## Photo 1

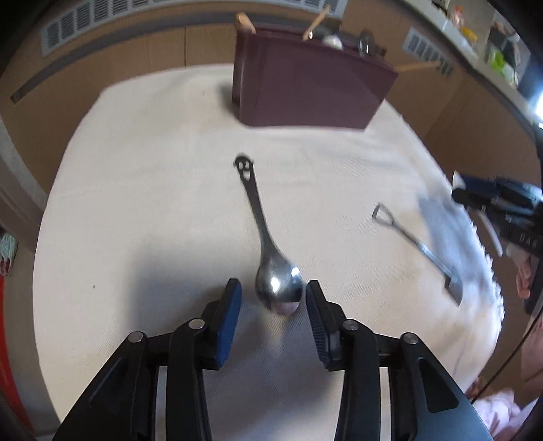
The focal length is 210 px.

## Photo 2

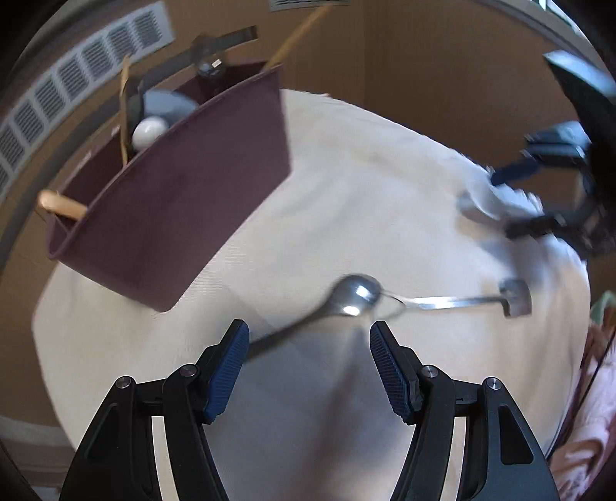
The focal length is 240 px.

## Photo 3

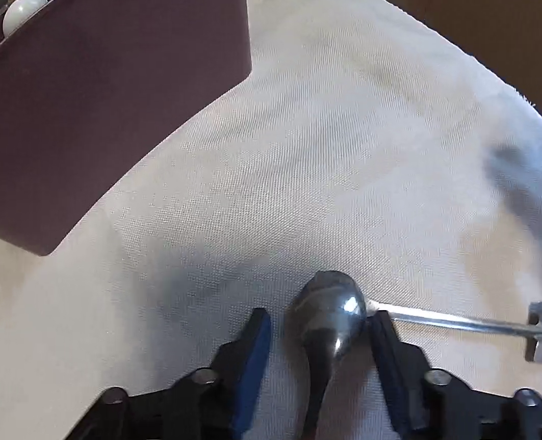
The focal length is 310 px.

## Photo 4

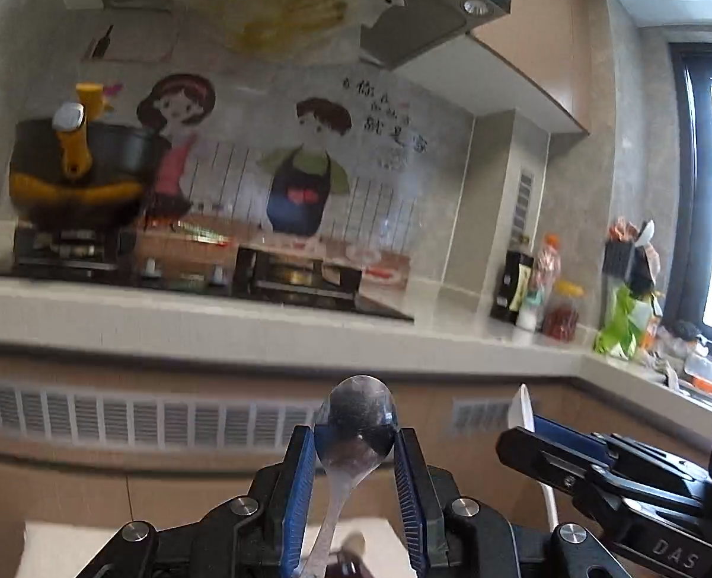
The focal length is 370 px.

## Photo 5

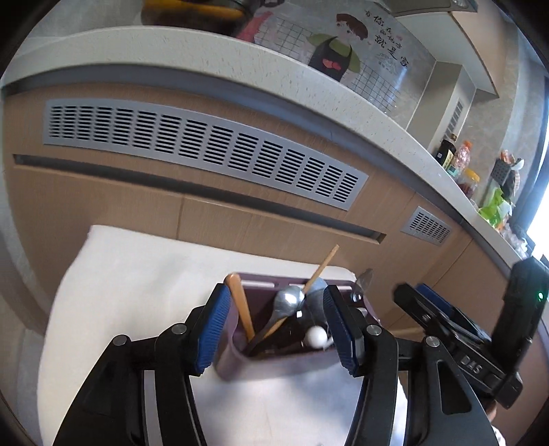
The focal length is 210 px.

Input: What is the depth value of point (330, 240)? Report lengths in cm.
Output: 43.0 centimetres.
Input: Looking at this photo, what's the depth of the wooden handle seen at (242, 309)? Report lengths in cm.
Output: 19.7 centimetres.
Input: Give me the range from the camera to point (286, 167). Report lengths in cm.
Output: 31.2 centimetres.
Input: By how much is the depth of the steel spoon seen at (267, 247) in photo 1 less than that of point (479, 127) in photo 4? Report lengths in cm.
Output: 100.1 centimetres.
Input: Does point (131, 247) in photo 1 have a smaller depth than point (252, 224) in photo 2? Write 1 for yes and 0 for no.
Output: 1
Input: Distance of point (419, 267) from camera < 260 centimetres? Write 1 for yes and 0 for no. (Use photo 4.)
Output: 1
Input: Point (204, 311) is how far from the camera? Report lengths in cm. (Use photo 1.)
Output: 8.8 centimetres.
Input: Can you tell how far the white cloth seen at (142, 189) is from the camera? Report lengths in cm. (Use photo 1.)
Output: 14.8 centimetres.
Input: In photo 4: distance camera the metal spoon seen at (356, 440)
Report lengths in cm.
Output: 12.5 centimetres.
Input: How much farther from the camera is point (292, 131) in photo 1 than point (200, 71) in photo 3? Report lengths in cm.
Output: 6.5 centimetres.
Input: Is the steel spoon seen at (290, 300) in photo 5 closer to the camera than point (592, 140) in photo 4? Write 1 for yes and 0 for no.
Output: 1
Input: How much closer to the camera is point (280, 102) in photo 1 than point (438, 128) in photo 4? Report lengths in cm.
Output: 92.9 centimetres.
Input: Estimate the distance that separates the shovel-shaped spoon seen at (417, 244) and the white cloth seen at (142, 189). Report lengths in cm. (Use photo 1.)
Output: 25.9 centimetres.
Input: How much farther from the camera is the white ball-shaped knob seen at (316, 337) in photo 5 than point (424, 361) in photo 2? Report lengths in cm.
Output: 5.2 centimetres.
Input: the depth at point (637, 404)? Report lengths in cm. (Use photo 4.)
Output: 55.3 centimetres.
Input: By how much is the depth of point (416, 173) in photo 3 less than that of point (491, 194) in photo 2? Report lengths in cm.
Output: 2.7 centimetres.
